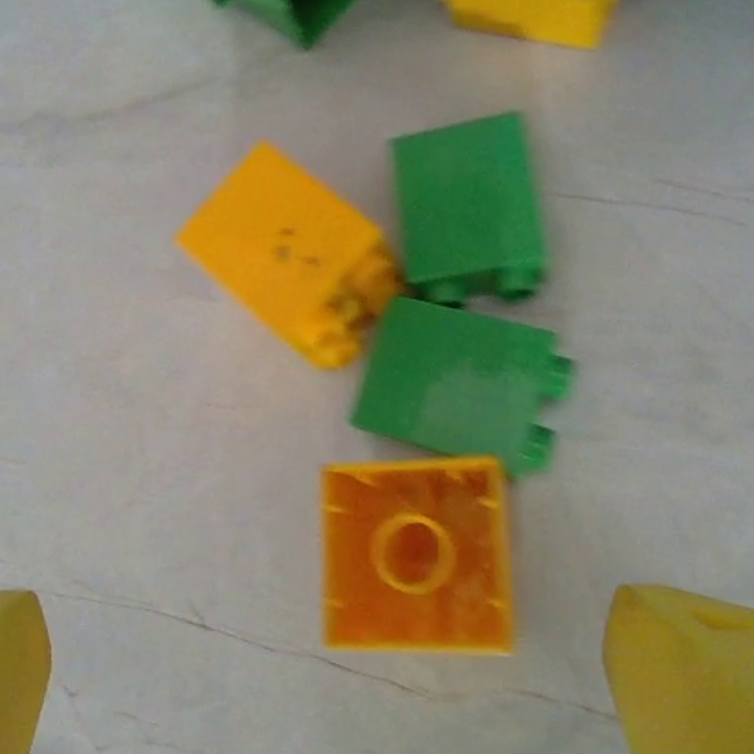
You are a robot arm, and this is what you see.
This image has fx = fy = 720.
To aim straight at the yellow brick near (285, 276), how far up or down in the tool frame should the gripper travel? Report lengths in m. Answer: Up 0.019 meters.
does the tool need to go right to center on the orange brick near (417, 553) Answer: Yes.
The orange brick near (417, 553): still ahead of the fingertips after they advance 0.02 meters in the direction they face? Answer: Yes.
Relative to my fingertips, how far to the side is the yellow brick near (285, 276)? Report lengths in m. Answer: Left 0.008 meters.
